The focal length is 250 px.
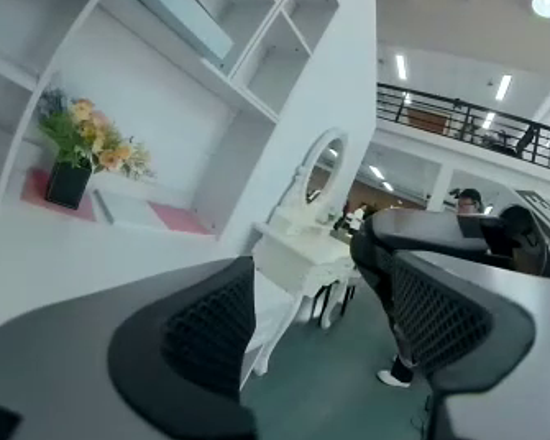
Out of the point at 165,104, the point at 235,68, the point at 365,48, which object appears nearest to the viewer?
the point at 235,68

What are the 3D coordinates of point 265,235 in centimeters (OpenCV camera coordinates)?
(-6.0, 9.6, 156.5)

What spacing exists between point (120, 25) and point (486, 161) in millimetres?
4979

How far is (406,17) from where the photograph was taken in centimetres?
401.4

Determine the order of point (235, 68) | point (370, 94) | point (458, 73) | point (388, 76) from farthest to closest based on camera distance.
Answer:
point (388, 76) > point (458, 73) > point (370, 94) > point (235, 68)

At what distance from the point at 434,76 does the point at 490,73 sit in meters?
1.450

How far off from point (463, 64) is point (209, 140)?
20.956 ft

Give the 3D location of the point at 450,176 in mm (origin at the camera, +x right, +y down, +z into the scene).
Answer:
(3026, -590, 3624)

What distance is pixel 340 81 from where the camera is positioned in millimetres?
1589

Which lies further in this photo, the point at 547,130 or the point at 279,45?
the point at 547,130

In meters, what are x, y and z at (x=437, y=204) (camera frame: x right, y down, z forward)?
(2.754, -0.124, 3.751)

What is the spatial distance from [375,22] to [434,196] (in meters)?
3.230

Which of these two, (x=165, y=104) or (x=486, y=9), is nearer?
(x=165, y=104)

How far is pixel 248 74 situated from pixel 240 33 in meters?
0.319

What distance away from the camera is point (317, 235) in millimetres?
1986

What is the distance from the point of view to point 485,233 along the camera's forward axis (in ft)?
0.421

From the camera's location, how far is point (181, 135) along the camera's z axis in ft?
3.018

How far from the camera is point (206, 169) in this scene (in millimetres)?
1087

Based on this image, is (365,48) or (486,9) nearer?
(365,48)

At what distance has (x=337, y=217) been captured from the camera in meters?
2.374

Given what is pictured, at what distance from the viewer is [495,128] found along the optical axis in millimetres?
3486

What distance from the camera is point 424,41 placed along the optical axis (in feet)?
13.266

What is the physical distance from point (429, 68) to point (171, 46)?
665.2 centimetres
